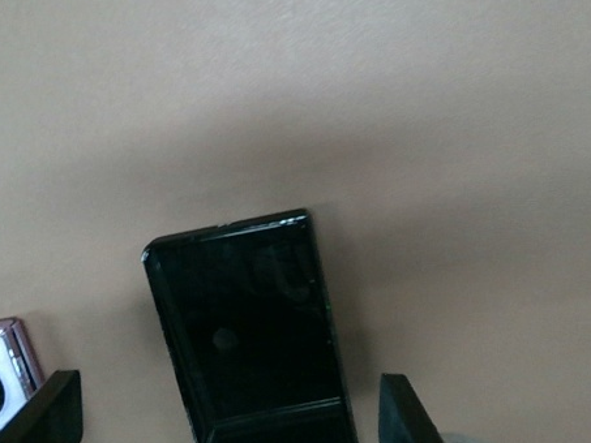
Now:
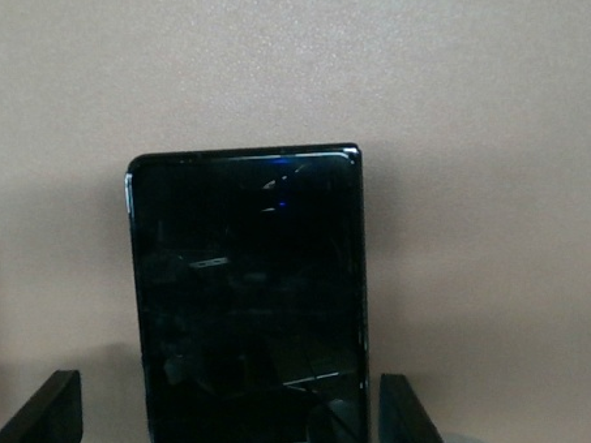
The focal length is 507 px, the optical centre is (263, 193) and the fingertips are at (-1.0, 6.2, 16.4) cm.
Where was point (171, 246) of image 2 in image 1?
[183, 304]
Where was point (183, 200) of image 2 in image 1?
[187, 269]
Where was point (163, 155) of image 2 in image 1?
[168, 240]
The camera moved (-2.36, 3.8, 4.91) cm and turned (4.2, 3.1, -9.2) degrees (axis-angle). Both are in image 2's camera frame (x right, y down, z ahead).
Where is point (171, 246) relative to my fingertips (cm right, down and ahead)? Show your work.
In image 1: (183, 304)
Lens distortion: small
With the camera's turn undone = (183, 304) rotated by (-4.2, -3.1, 9.2) degrees = (133, 328)
Shift in y = 328 - 246 = 82 px
Pixels from centre = 328 - 193 = 135 px
Depth = (focal length × move down - pixels from centre × move ahead) / shift = (507 × 3.8 - 135 × 4.91) / 82 = (1926.6 - 662.85) / 82 = 1263.75 / 82 = 15.4 cm
Right of the camera = (x - centre x) × depth / focal length = (171 - 263) × 15.4 / 507 = -2.8 cm
Down from the camera = (y - centre y) × depth / focal length = (246 - 193) × 15.4 / 507 = 1.6 cm
Offset = (right, down, depth) - fingertips = (-2.8, 1.6, 15.4) - (-1.0, 6.2, 16.4) = (-1.8, -4.6, -1.0) cm
Is that point where the fingertips would close? no
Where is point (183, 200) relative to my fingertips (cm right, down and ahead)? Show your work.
In image 1: (187, 269)
Lens distortion: small
With the camera's turn undone = (187, 269) rotated by (-4.2, -3.1, 9.2) degrees = (143, 293)
Shift in y = 293 - 200 = 93 px
Pixels from centre = 293 - 193 = 100 px
Depth = (focal length × move down - pixels from centre × move ahead) / shift = (507 × 3.8 - 100 × 4.91) / 93 = (1926.6 - 491) / 93 = 1435.6 / 93 = 15.4 cm
Right of the camera = (x - centre x) × depth / focal length = (183 - 263) × 15.4 / 507 = -2.4 cm
Down from the camera = (y - centre y) × depth / focal length = (200 - 193) × 15.4 / 507 = 0.2 cm
Offset = (right, down, depth) - fingertips = (-2.4, 0.2, 15.4) - (-1.0, 6.2, 16.4) = (-1.4, -6.0, -1.0) cm
Is that point where the fingertips would close? no
